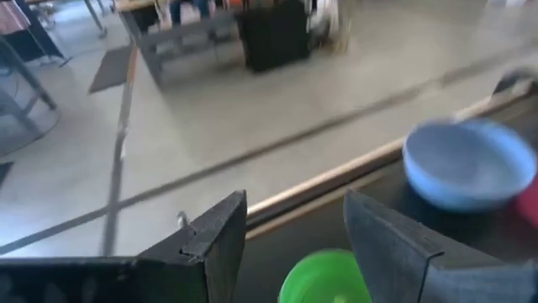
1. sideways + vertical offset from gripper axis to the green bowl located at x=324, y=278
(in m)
Right by 0.053 m; down by 0.197 m
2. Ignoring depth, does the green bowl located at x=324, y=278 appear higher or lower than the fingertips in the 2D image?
Lower
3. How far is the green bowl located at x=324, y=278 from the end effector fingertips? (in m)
Approx. 0.259 m
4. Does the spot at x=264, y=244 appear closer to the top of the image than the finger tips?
No
